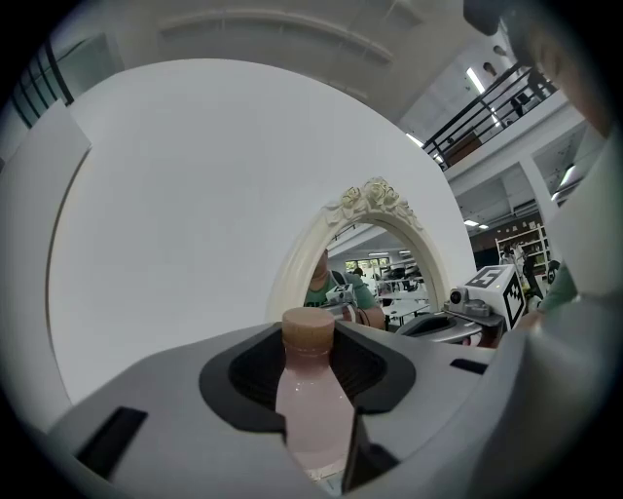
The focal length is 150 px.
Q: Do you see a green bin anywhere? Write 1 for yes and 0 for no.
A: 0
Q: Let me know the depth of the tan cap. Answer in centimetres.
A: Depth: 8.8 cm.
Q: Point [317, 128] is how far from the camera in centimetres?
A: The depth is 36.8 cm.
Q: Checking: how far is point [401, 231] from point [302, 145] in centimetres?
A: roughly 34.3 cm
